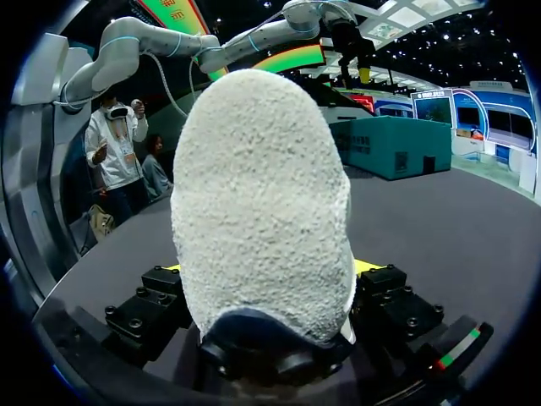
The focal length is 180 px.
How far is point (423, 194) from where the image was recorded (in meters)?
0.236

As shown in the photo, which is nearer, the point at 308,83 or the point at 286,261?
the point at 286,261

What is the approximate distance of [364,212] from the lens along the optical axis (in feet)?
0.738

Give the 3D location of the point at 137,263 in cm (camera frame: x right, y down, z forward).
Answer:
(-17.4, 8.7, 16.6)

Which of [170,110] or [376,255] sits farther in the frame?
[170,110]

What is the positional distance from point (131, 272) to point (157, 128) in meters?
2.891

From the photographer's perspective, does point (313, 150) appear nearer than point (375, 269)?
Yes

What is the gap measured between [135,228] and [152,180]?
1.710 metres

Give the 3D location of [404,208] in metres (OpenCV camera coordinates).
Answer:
(0.189, 0.020, 0.210)

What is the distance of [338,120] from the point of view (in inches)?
97.15

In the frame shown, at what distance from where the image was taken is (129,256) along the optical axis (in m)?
0.179

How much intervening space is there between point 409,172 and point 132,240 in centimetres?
57.8

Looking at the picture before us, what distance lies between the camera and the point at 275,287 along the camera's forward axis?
0.046 m

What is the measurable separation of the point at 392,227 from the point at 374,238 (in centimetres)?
3.4

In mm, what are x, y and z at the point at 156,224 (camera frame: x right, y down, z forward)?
(-221, 56, 281)

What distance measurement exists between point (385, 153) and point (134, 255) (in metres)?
0.496

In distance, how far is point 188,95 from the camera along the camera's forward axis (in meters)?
2.183

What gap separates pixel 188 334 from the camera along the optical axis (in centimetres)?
8.5

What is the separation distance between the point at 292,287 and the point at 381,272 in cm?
5.4

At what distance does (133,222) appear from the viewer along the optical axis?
310mm

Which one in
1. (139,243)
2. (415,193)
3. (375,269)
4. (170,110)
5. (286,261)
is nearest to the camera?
(286,261)

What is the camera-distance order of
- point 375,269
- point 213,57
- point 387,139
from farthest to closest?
point 213,57 > point 387,139 > point 375,269

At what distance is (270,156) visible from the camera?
0.050 meters
